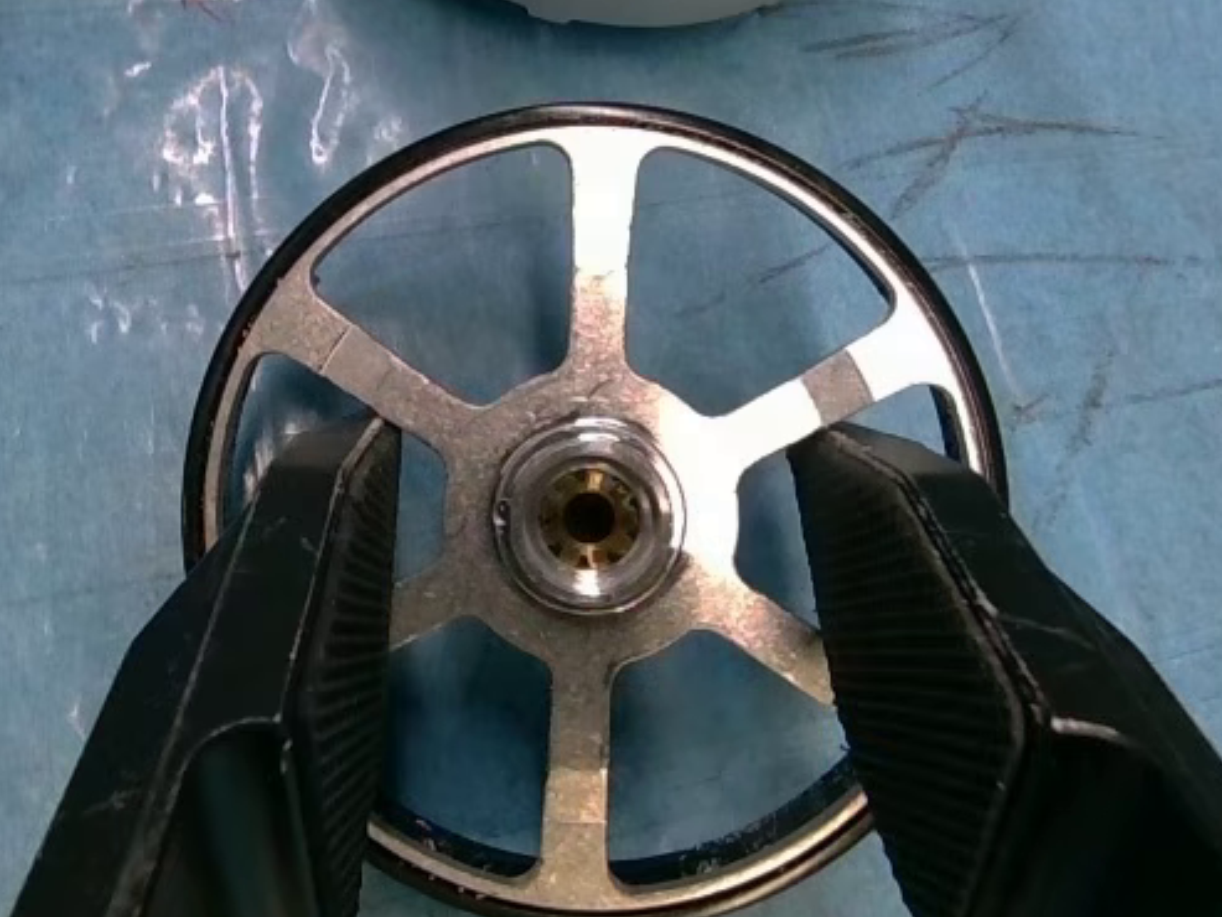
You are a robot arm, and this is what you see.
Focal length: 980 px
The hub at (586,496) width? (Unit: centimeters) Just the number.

1.8

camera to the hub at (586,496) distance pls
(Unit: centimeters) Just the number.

9.5

